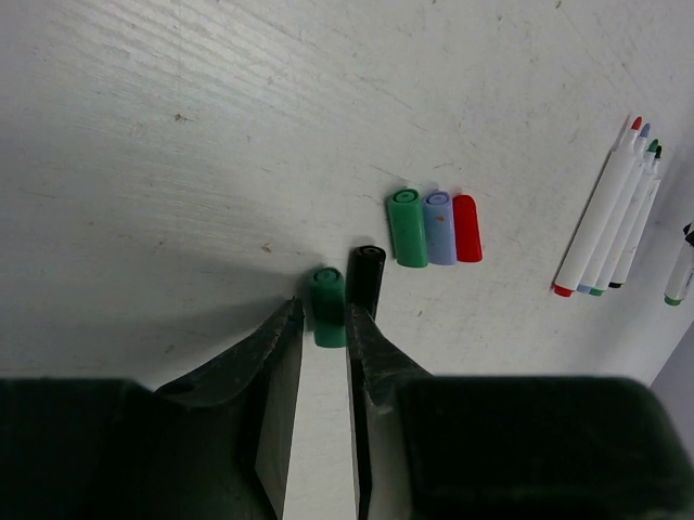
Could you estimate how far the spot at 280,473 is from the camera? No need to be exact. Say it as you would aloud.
Ninety-nine millimetres.
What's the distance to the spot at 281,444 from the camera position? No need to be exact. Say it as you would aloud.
Ninety-eight millimetres.
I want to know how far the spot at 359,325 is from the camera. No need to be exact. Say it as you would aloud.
One hundred seventeen millimetres.
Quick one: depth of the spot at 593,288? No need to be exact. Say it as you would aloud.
Three hundred five millimetres.
